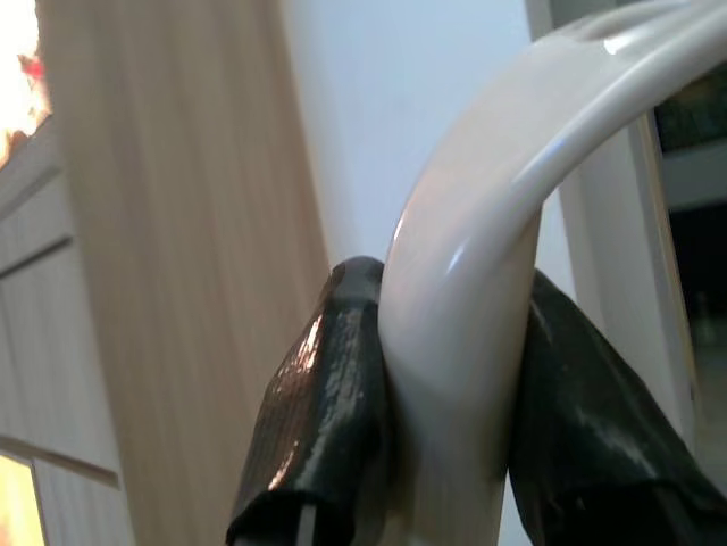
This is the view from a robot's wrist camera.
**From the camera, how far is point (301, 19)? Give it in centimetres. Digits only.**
88.4

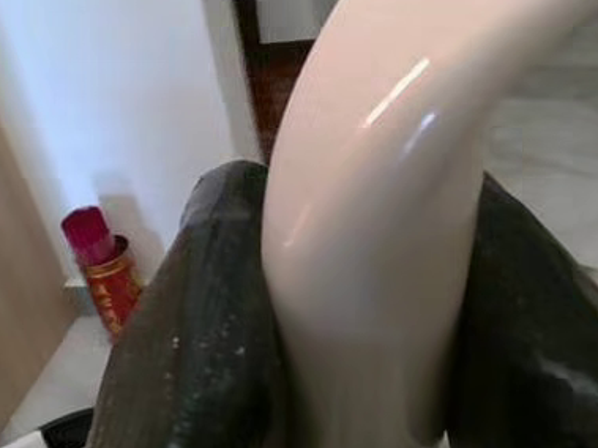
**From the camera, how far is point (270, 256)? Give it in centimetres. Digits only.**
6.2

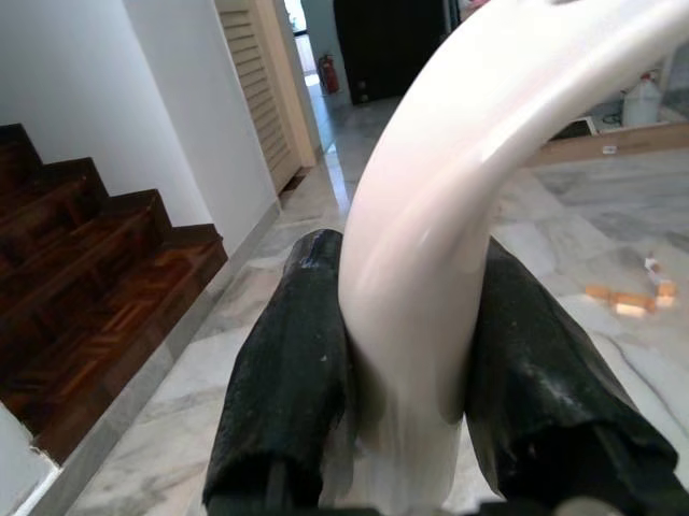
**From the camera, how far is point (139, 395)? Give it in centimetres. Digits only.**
116.9

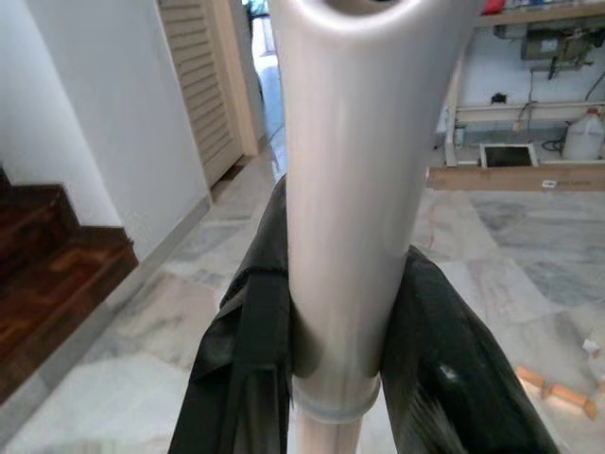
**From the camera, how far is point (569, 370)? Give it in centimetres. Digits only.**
91.4

